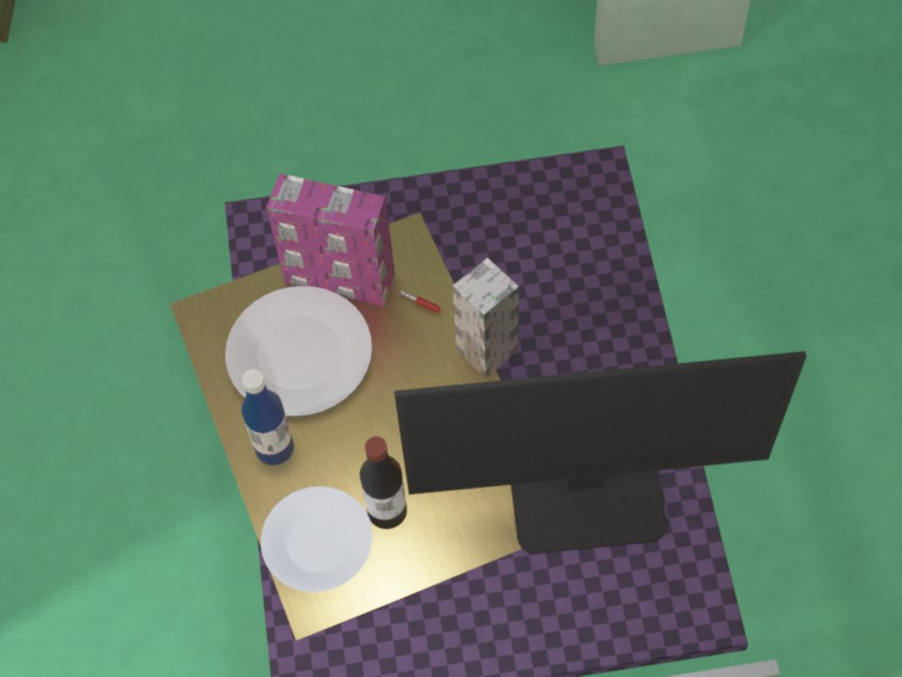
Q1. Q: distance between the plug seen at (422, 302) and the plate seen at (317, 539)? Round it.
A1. 0.4 metres

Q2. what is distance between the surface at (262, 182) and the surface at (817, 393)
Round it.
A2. 1.3 metres

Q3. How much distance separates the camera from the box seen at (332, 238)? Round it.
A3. 2.3 metres

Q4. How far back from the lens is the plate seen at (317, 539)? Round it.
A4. 2.3 metres

